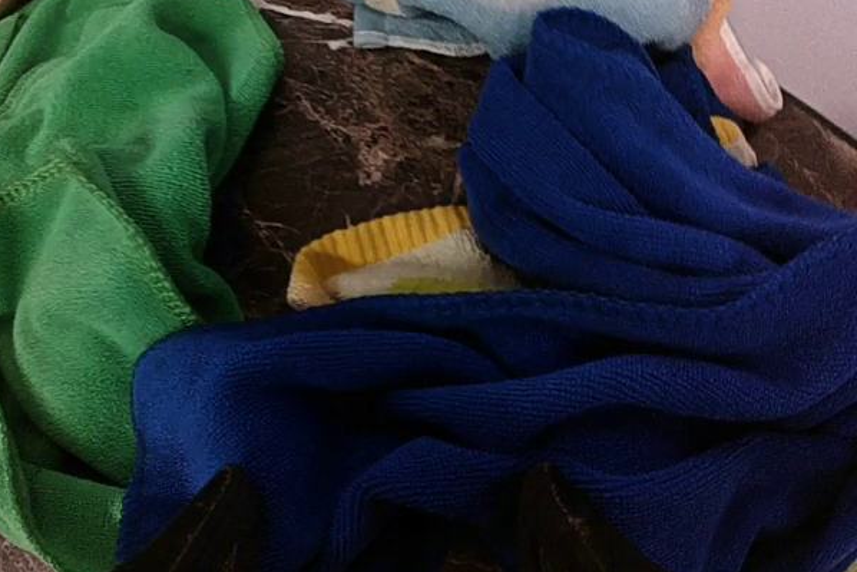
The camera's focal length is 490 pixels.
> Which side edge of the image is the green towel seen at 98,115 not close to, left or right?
right
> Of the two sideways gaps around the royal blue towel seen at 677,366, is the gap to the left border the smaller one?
no
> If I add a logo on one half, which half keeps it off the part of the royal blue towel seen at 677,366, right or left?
left
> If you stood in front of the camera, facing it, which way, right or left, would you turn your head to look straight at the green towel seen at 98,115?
right
